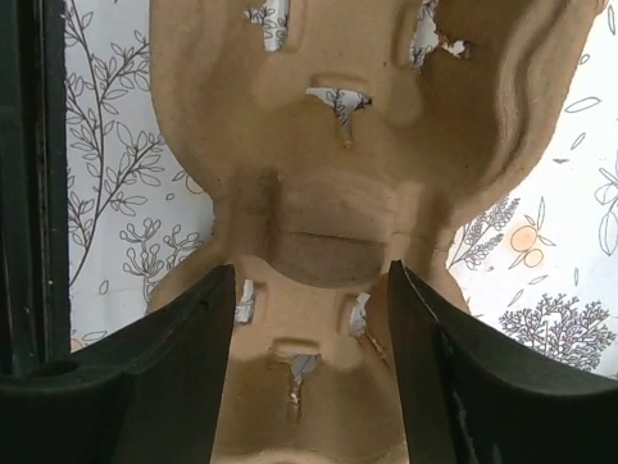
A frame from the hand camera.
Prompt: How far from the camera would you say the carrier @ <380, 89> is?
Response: 0.166 metres

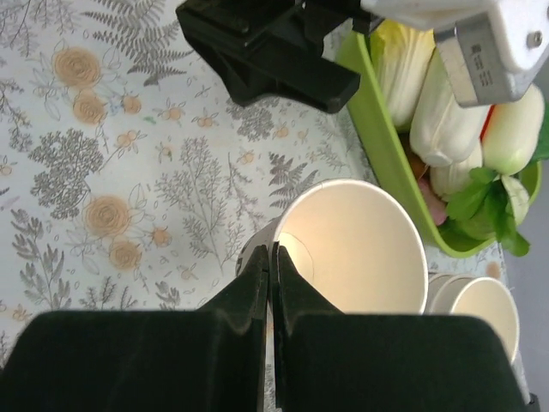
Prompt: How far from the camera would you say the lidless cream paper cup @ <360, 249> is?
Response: 0.196 metres

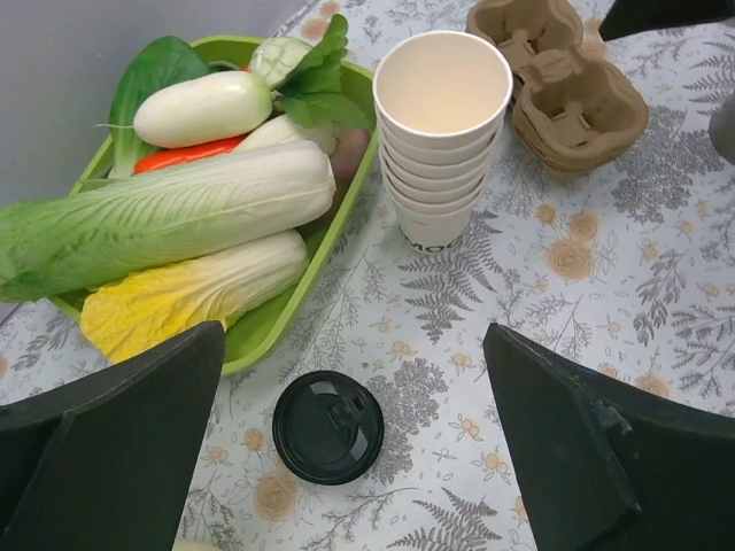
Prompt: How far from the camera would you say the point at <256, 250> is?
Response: 0.407 metres

